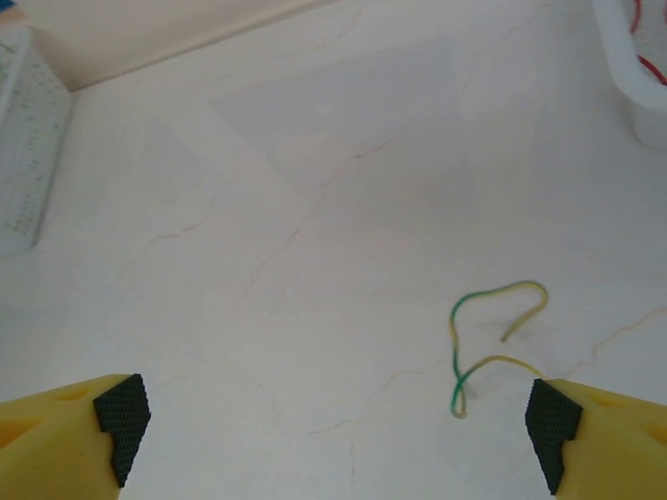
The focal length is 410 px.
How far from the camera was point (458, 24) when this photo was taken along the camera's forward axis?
1.350ft

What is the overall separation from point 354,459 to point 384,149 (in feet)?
0.891

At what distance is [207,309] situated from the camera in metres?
0.410

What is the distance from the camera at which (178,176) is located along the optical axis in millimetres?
495

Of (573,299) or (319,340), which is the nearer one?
(573,299)

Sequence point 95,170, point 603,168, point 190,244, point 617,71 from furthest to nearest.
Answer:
point 95,170
point 190,244
point 603,168
point 617,71

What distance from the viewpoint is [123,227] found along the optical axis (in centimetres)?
50.2

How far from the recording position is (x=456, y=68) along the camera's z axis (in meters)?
0.394

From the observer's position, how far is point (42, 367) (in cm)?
47.3

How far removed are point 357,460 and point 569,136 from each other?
0.305 metres

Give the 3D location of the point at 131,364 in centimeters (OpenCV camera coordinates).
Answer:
(-20.8, 11.9, 42.3)

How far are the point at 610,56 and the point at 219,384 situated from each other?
38.0cm

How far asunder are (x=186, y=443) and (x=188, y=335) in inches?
3.87

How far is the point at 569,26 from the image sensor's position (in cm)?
36.1

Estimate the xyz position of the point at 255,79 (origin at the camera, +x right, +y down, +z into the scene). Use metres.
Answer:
(-0.093, -0.210, 0.502)

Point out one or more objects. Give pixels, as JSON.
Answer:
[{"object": "green-and-yellow cable", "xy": [455, 348]}, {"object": "red cable", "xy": [651, 68]}]

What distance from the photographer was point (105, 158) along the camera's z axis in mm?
570

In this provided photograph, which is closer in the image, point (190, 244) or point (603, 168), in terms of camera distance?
point (603, 168)
